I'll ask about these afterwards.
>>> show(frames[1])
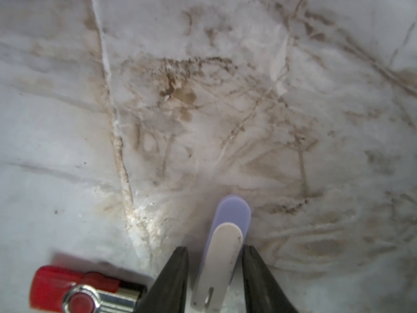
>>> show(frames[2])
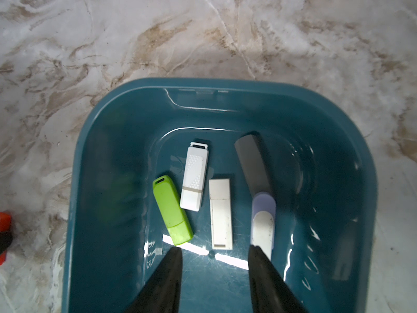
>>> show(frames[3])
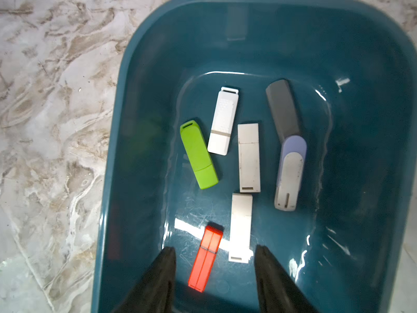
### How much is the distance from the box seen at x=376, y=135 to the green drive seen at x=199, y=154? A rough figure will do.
5 in

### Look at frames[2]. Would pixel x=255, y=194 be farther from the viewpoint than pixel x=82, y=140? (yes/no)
yes

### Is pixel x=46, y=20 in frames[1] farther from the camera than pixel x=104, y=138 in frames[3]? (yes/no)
no

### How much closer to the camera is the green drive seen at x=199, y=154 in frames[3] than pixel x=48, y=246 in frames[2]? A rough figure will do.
2 in

